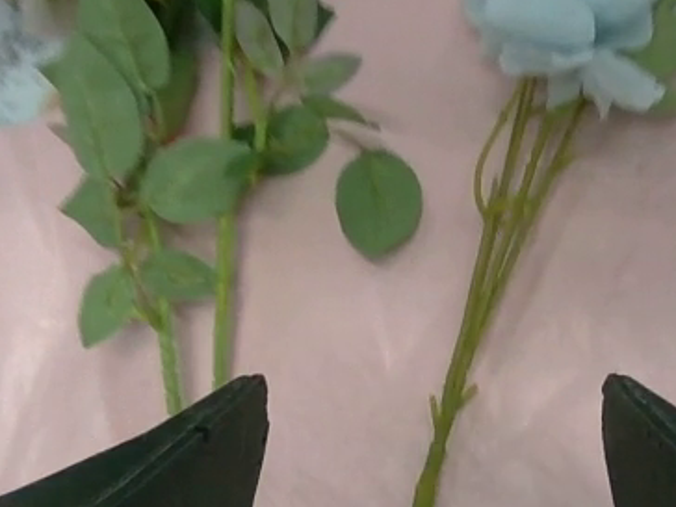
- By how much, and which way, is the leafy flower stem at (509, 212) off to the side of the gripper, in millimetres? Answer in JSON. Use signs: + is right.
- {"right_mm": 27}
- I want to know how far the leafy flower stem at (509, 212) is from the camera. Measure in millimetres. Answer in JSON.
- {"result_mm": 276}
